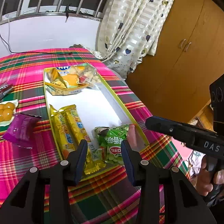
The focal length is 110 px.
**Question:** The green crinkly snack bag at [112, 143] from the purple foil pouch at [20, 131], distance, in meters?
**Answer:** 0.144 m

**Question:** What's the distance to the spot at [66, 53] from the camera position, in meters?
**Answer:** 0.408 m

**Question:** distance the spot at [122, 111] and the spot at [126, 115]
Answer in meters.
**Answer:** 0.017 m

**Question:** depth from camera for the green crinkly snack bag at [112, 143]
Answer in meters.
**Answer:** 0.145 m

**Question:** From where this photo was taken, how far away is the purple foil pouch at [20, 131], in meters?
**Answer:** 0.115 m

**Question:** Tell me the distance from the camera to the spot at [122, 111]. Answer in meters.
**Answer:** 0.240 m

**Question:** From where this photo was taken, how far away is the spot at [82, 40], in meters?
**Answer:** 0.643 m

